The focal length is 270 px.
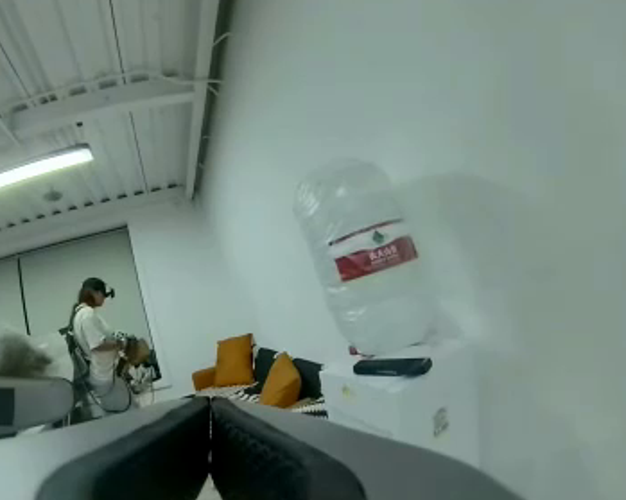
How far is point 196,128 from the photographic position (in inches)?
86.39

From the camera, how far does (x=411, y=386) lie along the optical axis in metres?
0.53

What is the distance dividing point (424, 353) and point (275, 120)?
4.061ft

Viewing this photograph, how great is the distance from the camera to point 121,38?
1220 mm

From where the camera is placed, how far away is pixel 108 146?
80.81 inches

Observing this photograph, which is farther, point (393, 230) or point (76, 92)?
point (76, 92)

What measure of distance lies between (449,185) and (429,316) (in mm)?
316

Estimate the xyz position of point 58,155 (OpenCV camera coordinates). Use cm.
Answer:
(-181.5, -78.0, 137.5)

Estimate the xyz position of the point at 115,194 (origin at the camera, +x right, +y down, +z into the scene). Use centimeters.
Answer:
(-250.9, -79.3, 287.8)

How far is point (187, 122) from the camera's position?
2.34 meters

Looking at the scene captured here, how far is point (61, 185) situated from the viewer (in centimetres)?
214.1

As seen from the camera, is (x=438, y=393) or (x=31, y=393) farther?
(x=438, y=393)

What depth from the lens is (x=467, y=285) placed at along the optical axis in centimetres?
69.3

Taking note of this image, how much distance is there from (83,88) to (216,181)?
1.48 m

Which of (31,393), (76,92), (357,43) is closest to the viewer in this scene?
(31,393)

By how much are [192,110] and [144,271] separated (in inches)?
82.74

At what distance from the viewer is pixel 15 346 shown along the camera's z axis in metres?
0.08

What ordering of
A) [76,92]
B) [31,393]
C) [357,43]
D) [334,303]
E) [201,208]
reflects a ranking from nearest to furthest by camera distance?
[31,393]
[334,303]
[357,43]
[76,92]
[201,208]

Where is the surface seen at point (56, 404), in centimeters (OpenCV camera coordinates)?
(-12.9, 8.4, 8.7)

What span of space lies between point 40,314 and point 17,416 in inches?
161.86

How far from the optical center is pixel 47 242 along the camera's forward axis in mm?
2468

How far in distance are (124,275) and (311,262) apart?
2.88 m

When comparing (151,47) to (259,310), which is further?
(259,310)
